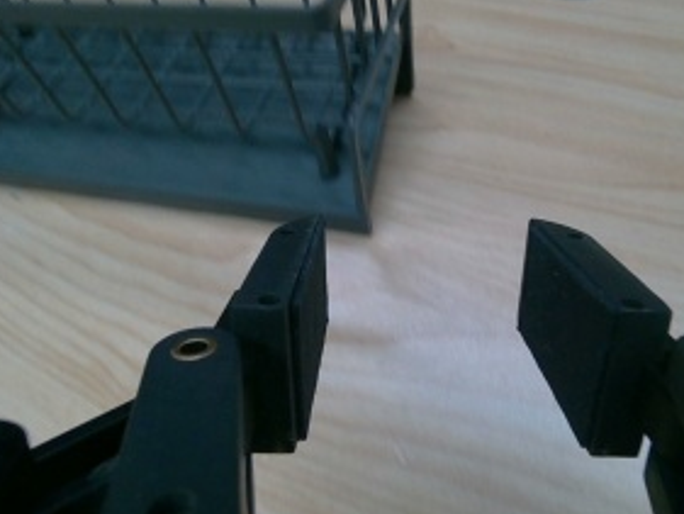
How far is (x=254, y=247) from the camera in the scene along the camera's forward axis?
0.759 feet

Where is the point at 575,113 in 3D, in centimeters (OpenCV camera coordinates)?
(11.2, -6.9, 24.4)

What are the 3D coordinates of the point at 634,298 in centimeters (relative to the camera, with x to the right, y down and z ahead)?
(4.2, 0.6, 7.3)

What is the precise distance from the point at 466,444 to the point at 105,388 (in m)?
0.13

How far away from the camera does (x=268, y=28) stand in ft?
0.55

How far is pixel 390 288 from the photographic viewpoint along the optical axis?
20.8 centimetres

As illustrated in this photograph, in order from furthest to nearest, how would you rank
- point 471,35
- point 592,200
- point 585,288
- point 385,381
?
1. point 471,35
2. point 592,200
3. point 385,381
4. point 585,288

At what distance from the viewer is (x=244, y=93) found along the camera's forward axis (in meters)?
0.25

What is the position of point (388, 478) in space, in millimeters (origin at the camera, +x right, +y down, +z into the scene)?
(15, 71, 170)

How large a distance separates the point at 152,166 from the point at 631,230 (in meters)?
0.21

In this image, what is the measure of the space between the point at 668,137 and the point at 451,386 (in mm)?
153

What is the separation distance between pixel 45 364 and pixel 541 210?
0.21m

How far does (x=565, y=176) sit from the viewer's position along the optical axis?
0.734 ft

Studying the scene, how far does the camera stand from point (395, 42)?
23.8 centimetres

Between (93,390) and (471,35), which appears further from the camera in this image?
(471,35)

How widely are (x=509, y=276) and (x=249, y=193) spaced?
115 mm

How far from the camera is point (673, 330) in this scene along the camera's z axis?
0.18 metres

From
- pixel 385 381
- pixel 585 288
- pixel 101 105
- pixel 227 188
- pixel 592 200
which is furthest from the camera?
pixel 101 105

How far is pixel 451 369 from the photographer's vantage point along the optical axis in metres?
0.19

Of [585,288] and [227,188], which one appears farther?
[227,188]

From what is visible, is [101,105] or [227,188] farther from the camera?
[101,105]

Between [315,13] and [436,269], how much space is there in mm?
104

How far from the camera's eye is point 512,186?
0.23 m
